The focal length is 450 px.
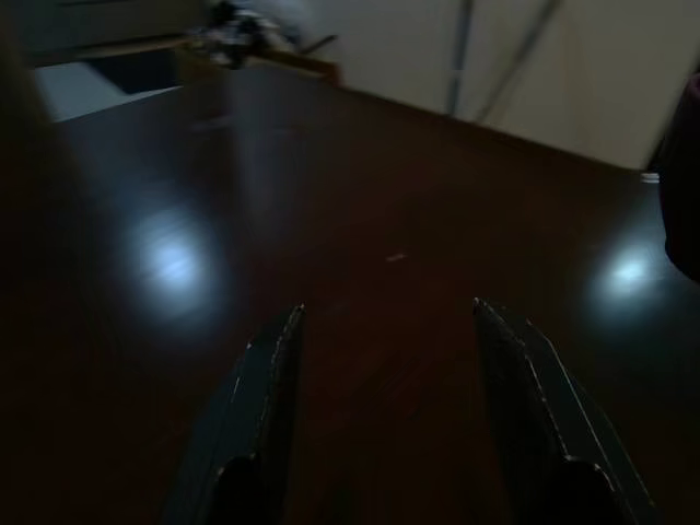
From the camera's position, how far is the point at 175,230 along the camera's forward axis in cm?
32.8

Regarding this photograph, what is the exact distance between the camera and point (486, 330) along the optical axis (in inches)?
4.02

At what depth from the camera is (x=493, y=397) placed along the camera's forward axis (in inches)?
3.68

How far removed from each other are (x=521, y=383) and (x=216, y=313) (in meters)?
0.21

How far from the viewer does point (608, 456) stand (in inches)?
2.59

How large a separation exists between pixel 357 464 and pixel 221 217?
0.22m

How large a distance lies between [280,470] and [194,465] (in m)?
0.02

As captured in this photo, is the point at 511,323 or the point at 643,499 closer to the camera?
the point at 643,499

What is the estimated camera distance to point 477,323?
110 millimetres

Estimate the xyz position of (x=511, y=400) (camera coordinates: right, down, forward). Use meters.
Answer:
(0.030, 0.026, 0.084)

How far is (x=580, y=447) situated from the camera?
0.219 ft

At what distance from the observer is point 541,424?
73mm

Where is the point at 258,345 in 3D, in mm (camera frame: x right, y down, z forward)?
(-19, 17, 90)

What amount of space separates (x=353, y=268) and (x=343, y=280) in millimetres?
13

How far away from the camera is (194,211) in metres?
0.35

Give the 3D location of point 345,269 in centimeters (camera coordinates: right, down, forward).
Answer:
(-0.5, 0.5, 29.3)

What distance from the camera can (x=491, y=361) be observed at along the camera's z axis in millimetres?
96

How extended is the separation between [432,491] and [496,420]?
0.10 meters
